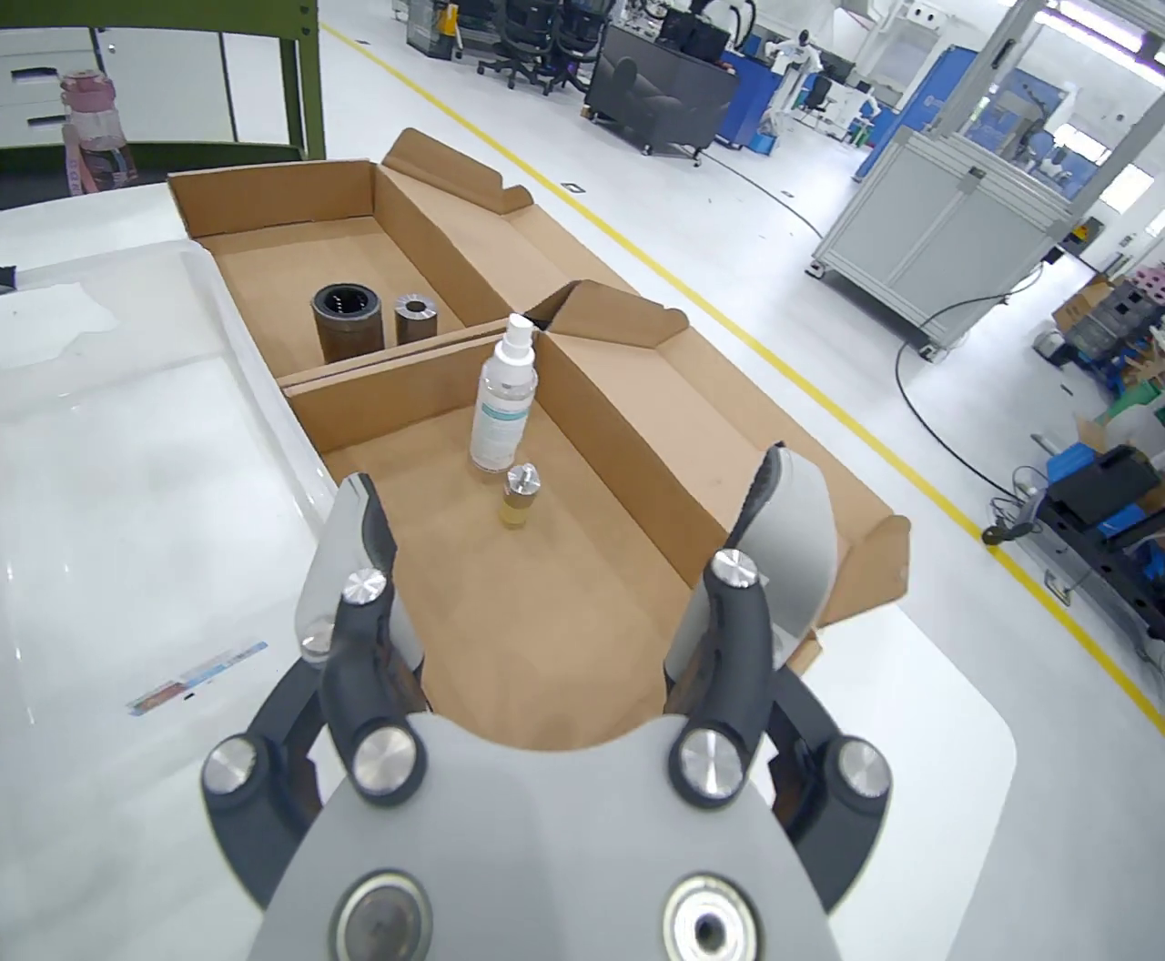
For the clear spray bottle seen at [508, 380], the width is 1.5 in.
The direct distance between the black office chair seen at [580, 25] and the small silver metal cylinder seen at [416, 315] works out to 172.5 in.
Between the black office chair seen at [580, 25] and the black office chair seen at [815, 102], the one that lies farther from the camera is the black office chair seen at [815, 102].
